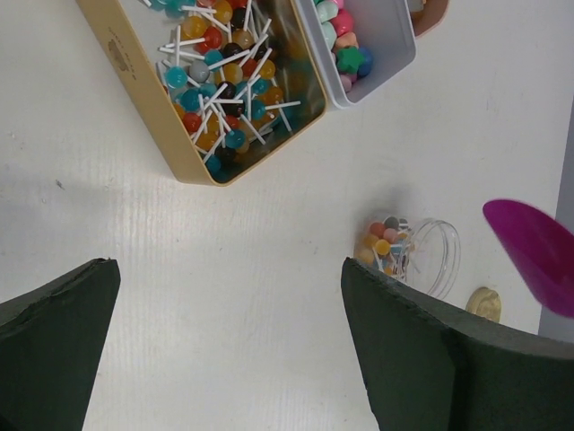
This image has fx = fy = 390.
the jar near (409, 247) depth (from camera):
39 cm
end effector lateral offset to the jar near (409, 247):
18 cm to the right
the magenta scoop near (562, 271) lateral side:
right
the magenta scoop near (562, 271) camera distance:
31 cm
